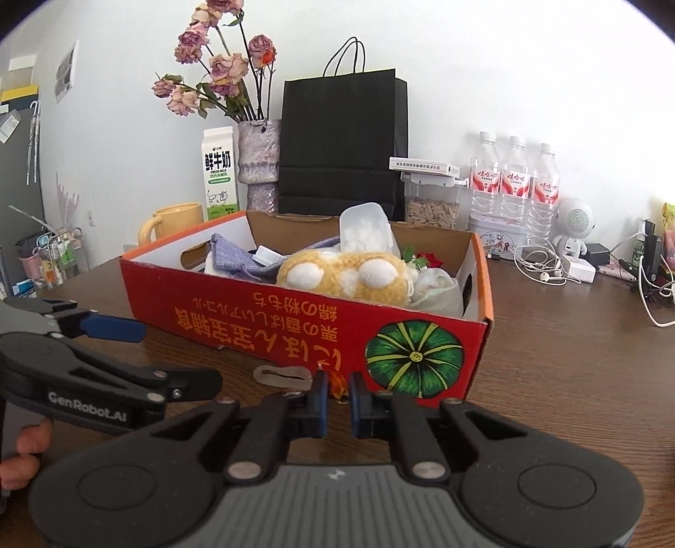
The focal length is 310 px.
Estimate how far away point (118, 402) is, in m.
0.091
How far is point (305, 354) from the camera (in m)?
0.210
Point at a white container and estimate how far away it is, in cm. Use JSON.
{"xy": [500, 235], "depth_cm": 47.6}
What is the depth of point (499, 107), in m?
0.480
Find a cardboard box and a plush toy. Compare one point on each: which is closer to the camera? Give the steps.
Cardboard box: at (399, 347), depth: about 18.0 cm
Plush toy: at (376, 276), depth: about 20.6 cm
Compare the depths: 18.0 < 20.6
Closer: cardboard box
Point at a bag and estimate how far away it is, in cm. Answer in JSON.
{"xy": [343, 126], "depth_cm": 53.3}
